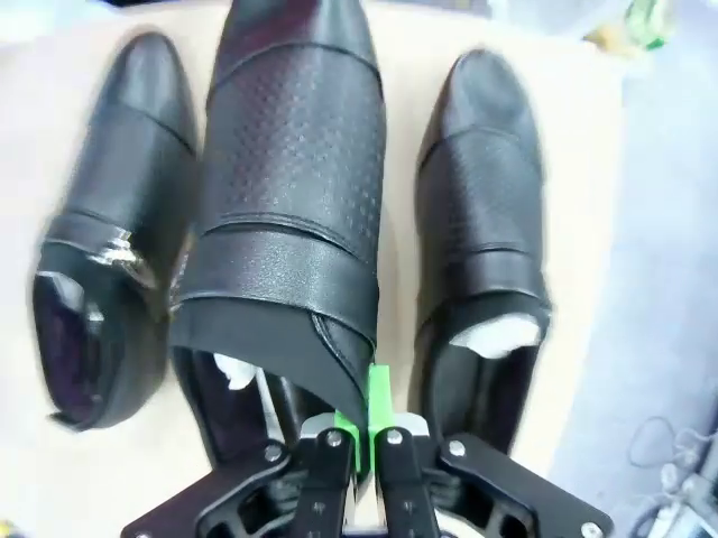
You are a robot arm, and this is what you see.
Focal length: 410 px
In this image, the depth of pixel (532, 79) is roughly 0.25 m.
Depth comparison of pixel (402, 433) and pixel (504, 203): the farther is pixel (504, 203).
The distance from the camera to pixel (18, 145) is 0.26 m.
Between pixel (144, 452) and pixel (130, 54), the one lying at greater depth is pixel (144, 452).
The camera is separated from pixel (355, 235) by 0.12 m.
